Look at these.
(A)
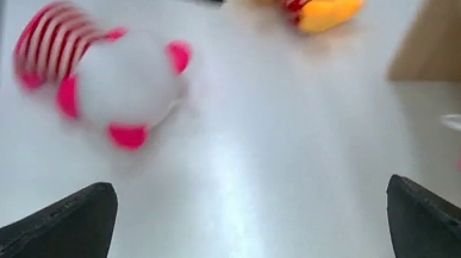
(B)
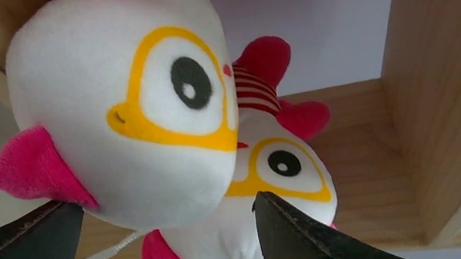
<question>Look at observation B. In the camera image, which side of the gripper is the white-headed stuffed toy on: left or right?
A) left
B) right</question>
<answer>A</answer>
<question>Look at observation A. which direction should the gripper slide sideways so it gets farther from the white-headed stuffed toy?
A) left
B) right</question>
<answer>B</answer>
